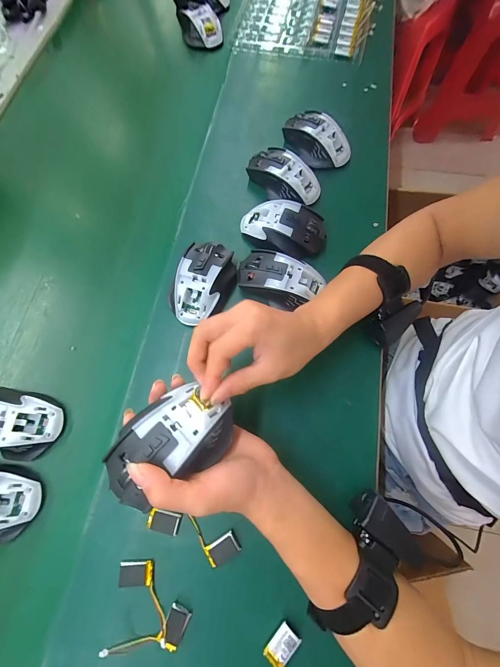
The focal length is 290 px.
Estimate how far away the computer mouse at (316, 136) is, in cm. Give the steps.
Edge pixels: (284, 144), (349, 144)
True span ~ 10.2 cm
Span in the image = 349 - 284 = 65 px
Distance from the camera = focal length * true span / span in the image = 290 * 10.2 / 65 = 45.5 cm
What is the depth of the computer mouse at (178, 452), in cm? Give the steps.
Edge pixels: (109, 489), (230, 402)
True span ~ 12.5 cm
Span in the image = sqrt((230 - 109)**2 + (489 - 402)**2) = 149 px
Distance from the camera = focal length * true span / span in the image = 290 * 12.5 / 149 = 24.3 cm
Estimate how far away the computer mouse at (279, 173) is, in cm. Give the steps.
Edge pixels: (256, 153), (315, 202)
True span ~ 11.4 cm
Span in the image = sqrt((315 - 256)**2 + (202 - 153)**2) = 77 px
Distance from the camera = focal length * true span / span in the image = 290 * 11.4 / 77 = 42.9 cm
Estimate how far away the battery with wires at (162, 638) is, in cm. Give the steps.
Edge pixels: (101, 658), (182, 604)
True span ~ 9.0 cm
Span in the image = sqrt((182 - 101)**2 + (658 - 604)**2) = 97 px
Distance from the camera = focal length * true span / span in the image = 290 * 9.0 / 97 = 26.9 cm
